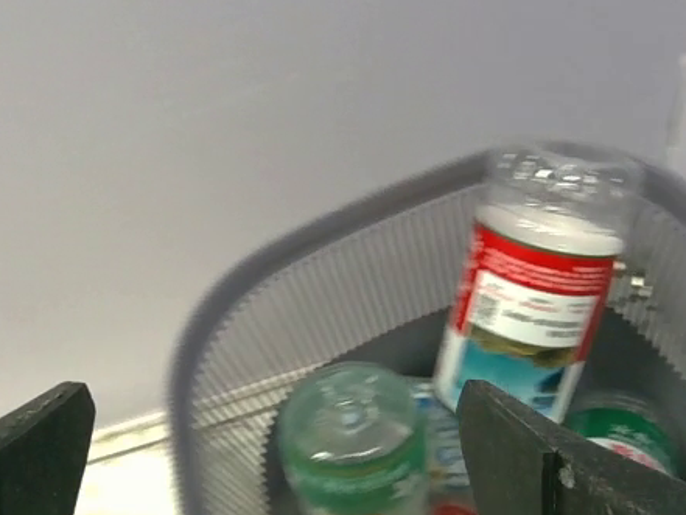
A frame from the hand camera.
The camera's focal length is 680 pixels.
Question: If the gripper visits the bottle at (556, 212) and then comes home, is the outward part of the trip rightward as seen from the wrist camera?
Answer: yes

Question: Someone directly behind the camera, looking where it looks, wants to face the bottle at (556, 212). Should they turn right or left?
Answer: right

